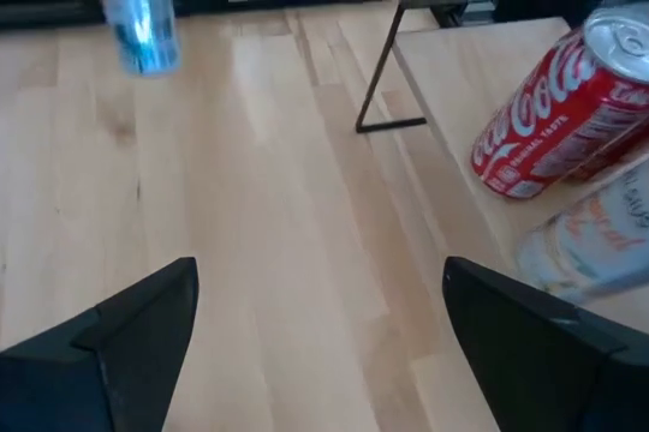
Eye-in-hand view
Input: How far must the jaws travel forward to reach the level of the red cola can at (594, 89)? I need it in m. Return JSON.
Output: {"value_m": 0.125}
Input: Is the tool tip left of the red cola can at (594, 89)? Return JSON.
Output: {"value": true}
